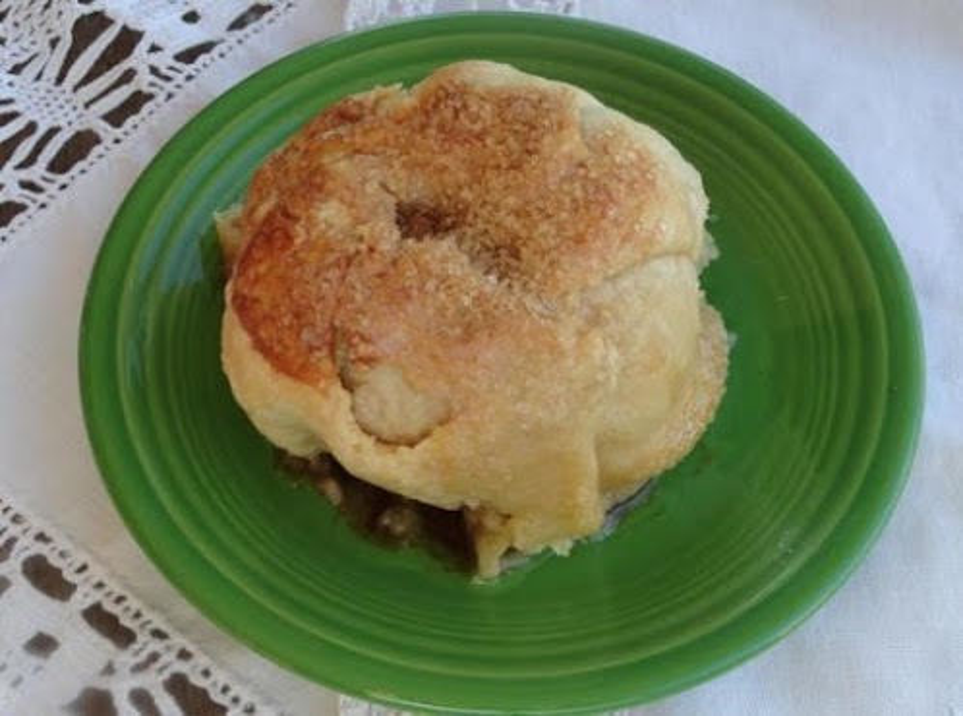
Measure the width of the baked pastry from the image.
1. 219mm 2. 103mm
2
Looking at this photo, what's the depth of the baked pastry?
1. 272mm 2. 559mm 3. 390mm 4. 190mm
3
